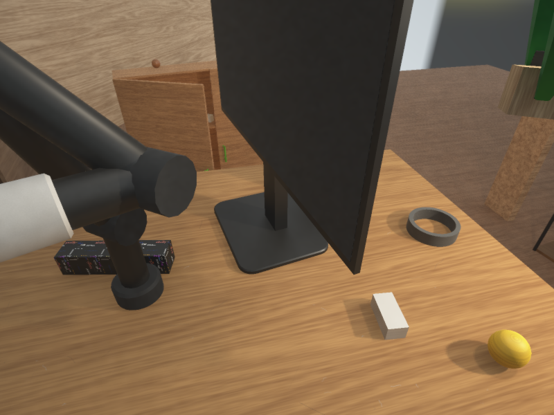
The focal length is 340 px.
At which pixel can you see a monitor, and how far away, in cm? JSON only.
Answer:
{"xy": [307, 120], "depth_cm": 38.5}

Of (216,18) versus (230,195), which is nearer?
(216,18)

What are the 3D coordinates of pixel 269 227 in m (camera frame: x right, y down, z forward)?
(-0.014, 0.039, 0.647)

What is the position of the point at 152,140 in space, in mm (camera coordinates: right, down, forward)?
(-629, -340, 1700)

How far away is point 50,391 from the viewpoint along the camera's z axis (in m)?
0.408

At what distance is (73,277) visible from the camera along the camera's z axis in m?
0.558

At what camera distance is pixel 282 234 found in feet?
2.067

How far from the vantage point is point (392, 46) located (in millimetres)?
237

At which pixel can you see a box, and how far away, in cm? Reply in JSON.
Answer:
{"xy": [100, 259], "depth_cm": 54.3}

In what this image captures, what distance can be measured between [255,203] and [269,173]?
0.134 meters

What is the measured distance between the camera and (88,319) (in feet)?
1.612

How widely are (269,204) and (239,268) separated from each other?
0.136 meters

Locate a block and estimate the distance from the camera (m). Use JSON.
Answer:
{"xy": [389, 316], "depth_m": 0.465}

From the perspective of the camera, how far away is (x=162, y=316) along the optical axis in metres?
0.496

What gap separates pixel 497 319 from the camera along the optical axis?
0.488 meters

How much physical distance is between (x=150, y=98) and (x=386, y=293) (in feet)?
4.764

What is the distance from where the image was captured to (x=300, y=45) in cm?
36.2

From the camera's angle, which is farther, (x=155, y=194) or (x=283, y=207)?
(x=283, y=207)

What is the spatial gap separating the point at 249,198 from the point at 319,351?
1.205 ft
